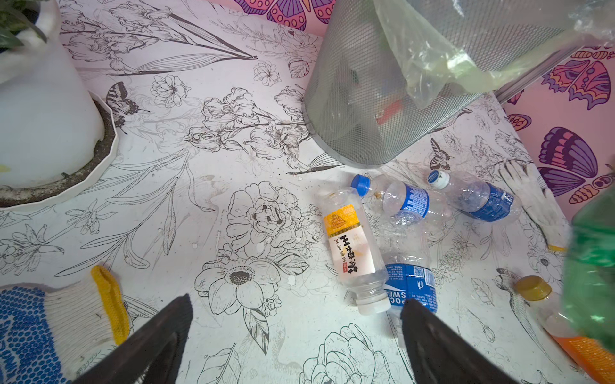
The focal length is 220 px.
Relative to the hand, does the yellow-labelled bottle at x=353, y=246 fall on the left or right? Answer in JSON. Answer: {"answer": "right"}
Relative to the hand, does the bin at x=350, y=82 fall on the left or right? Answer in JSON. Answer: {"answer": "right"}
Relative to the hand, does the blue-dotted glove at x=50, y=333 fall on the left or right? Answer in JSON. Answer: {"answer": "left"}
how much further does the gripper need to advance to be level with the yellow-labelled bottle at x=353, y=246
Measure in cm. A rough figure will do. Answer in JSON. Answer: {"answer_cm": 16}
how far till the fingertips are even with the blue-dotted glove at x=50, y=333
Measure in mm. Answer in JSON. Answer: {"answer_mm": 58}
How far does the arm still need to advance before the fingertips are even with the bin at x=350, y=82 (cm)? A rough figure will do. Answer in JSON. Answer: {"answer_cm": 25}
